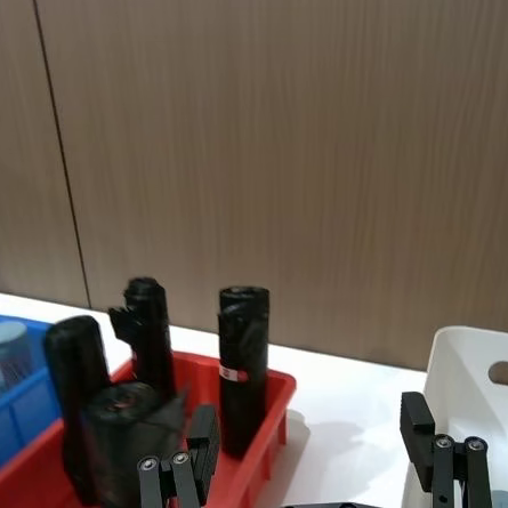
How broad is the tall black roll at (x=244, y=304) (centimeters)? 4.1 cm
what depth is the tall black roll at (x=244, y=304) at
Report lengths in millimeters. 389 mm
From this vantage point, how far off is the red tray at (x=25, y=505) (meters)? 0.342 m
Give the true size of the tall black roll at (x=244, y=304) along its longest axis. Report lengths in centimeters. 16.1 cm
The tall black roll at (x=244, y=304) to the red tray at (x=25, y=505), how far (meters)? 0.227 m
